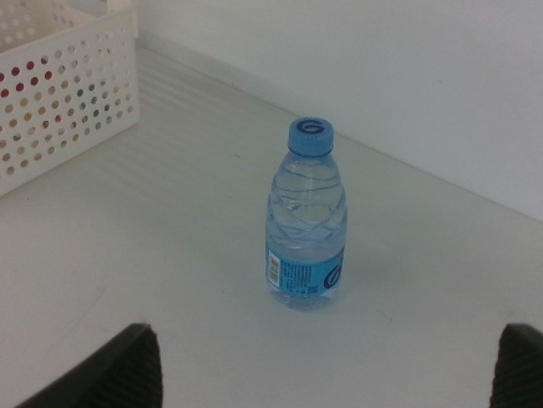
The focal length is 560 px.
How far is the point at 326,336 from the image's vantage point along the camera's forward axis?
457 millimetres

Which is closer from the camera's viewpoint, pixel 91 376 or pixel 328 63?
pixel 91 376

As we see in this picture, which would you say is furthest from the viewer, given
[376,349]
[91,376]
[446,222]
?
[446,222]

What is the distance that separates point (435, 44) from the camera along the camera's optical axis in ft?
1.794

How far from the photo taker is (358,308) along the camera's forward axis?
47.9 cm

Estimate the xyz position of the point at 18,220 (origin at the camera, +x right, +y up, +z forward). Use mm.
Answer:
(-244, -16, 561)

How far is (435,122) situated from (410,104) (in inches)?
1.33

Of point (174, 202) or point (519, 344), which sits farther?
point (174, 202)

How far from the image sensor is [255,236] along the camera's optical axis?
548mm

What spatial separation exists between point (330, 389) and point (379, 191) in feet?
0.821

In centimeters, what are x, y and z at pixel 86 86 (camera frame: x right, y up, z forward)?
(-19.4, 12.3, 60.9)

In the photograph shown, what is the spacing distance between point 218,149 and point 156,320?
25.3cm

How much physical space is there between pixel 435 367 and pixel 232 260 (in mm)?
201

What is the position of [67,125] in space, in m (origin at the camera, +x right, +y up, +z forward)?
(-0.214, 0.083, 0.611)

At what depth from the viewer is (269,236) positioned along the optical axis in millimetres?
437

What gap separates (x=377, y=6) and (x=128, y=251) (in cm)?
34.2

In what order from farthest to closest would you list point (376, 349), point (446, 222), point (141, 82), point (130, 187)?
1. point (141, 82)
2. point (130, 187)
3. point (446, 222)
4. point (376, 349)

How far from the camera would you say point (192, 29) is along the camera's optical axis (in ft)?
2.541

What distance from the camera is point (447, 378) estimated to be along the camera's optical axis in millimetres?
424

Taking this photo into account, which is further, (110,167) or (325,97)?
(325,97)

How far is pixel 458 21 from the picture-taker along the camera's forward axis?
0.519m

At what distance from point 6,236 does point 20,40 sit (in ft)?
0.953

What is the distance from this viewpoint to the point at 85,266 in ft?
1.688
